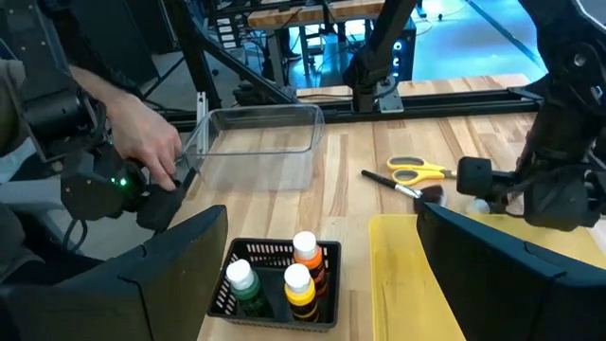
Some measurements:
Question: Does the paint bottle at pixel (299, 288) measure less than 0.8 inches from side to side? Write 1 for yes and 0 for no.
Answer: 0

